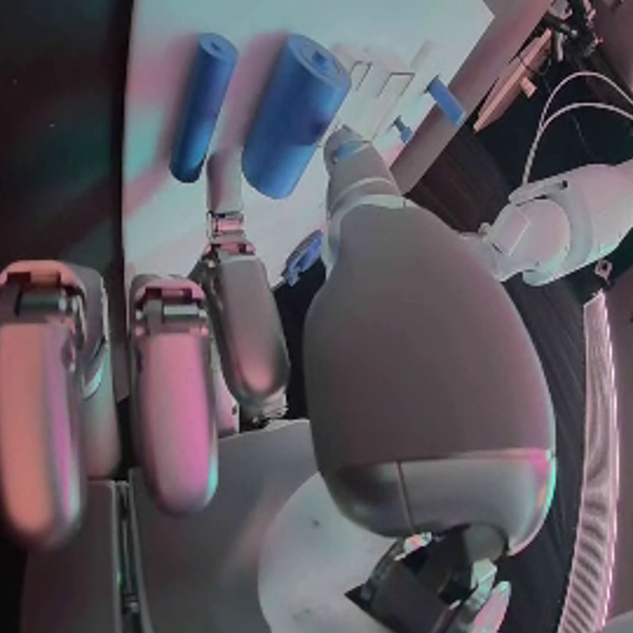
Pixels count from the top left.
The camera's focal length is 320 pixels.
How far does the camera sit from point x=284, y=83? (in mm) 110 millimetres
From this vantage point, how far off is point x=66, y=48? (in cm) 5.5 centimetres
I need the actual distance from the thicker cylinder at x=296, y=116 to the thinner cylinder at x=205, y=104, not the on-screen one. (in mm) 42 millimetres
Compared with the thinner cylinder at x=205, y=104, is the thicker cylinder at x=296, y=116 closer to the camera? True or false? false
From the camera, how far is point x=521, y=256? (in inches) 13.8 inches
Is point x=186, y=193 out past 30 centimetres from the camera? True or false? false
